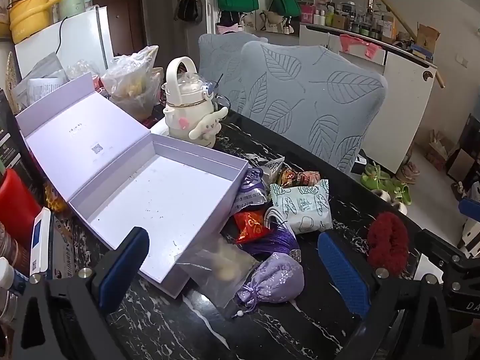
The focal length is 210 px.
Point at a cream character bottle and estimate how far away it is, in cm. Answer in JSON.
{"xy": [192, 107], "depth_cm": 34.3}
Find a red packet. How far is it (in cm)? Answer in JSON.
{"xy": [249, 222], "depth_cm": 26.2}
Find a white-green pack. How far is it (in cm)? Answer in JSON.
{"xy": [303, 207], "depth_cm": 26.8}
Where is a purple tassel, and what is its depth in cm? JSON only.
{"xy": [272, 241], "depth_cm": 23.4}
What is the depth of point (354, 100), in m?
0.40
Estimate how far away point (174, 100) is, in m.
0.33
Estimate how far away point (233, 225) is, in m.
0.30
